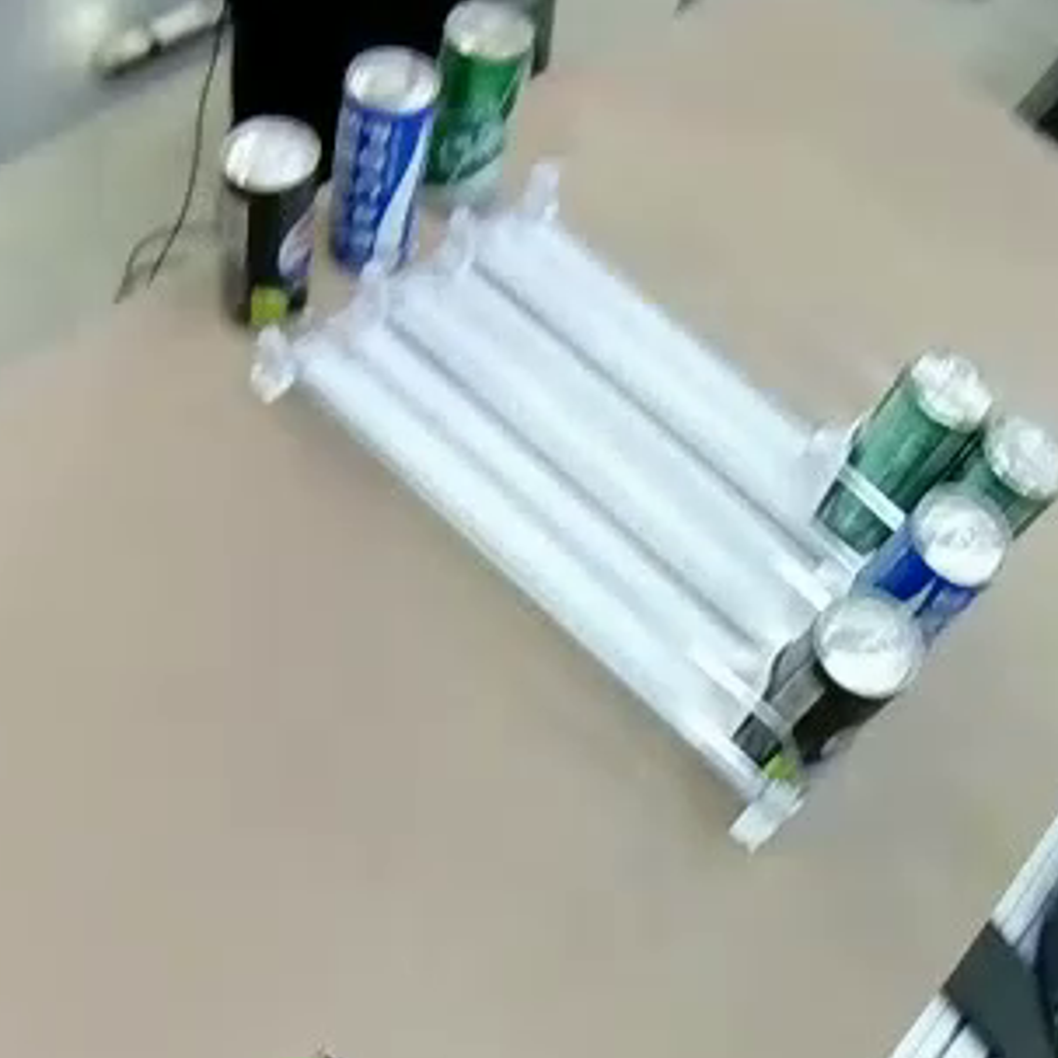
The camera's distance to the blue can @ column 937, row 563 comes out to 56.9 cm.
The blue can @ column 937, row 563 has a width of 6.3 cm.
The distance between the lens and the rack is 71.0 cm.
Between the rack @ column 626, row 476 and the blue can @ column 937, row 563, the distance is 20.9 cm.
